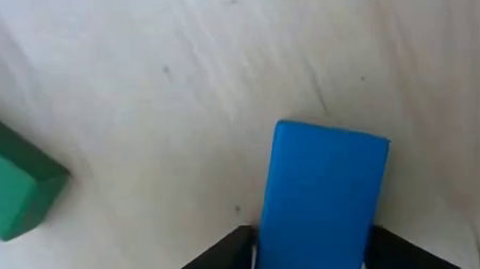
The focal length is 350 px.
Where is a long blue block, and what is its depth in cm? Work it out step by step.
Position in the image: (326, 169)
Endpoints: (258, 245), (361, 262)
Size in pixels = √((361 - 258)² + (262 - 245)²) = 104 px
Real size ≈ 2.7 cm
Depth = focal length × real size / size in pixels = 350 × 2.7 / 104 = 9.1 cm
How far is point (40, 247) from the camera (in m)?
0.11
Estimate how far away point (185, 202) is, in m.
0.10
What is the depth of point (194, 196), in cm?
10.1
